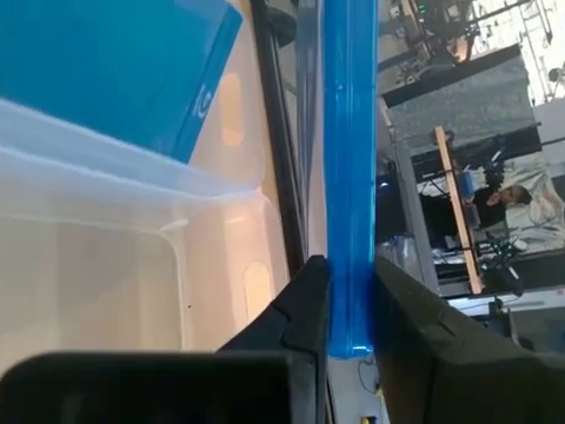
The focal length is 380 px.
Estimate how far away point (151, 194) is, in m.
0.263
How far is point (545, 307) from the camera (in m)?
2.973
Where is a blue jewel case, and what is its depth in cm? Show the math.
Position in the image: (350, 165)
Opposite edges: (325, 179), (374, 179)
Size in pixels = 374 - 325 = 49 px
Real size ~ 1.2 cm
Depth = focal length * real size / size in pixels = 380 * 1.2 / 49 = 9.3 cm
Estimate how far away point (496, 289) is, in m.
3.149
